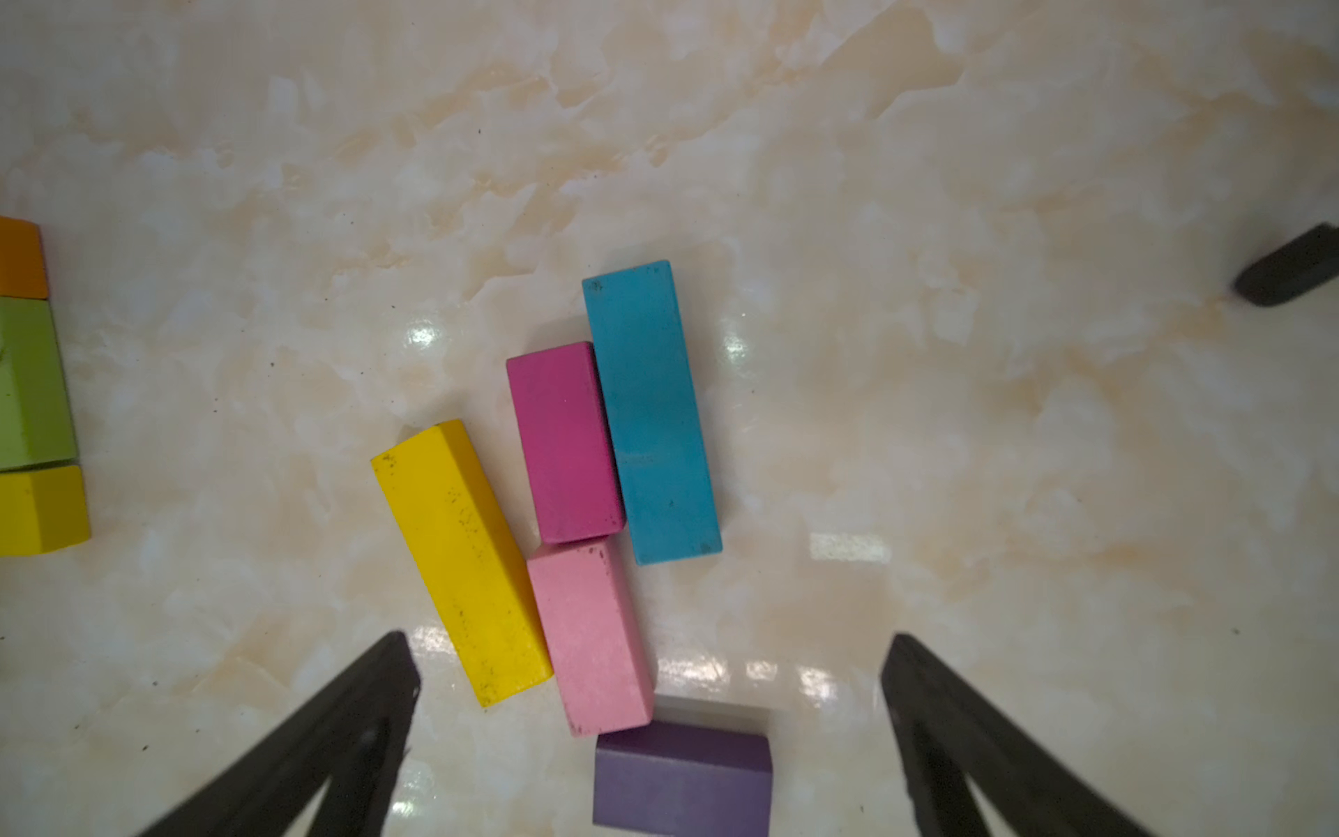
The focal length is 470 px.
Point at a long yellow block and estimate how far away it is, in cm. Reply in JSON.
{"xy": [464, 558], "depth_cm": 16.2}
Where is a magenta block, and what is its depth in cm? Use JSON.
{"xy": [563, 441], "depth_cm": 15.6}
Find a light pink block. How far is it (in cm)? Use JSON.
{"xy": [589, 638], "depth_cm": 15.8}
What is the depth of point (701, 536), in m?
0.154
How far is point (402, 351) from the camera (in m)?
0.177
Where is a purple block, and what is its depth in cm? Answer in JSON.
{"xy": [681, 778], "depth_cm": 15.7}
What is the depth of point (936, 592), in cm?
16.2
